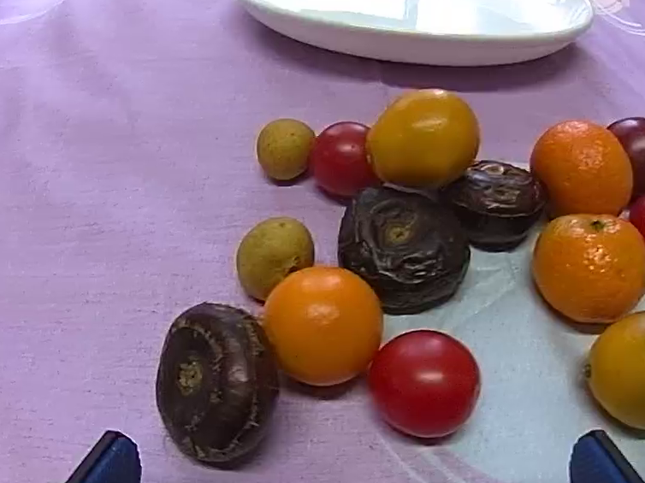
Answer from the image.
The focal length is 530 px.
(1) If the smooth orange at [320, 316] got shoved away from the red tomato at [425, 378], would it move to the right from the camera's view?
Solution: No
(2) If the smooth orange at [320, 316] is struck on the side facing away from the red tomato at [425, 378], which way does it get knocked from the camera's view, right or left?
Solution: Right
